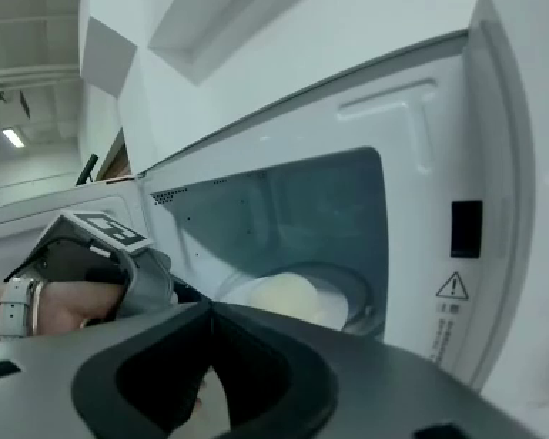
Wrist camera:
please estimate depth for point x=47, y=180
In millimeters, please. 3360
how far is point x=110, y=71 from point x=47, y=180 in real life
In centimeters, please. 557.4
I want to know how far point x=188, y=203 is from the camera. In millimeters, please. 323
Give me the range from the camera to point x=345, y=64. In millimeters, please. 361
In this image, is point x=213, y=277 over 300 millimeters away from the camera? Yes.
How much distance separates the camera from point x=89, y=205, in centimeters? 21.0
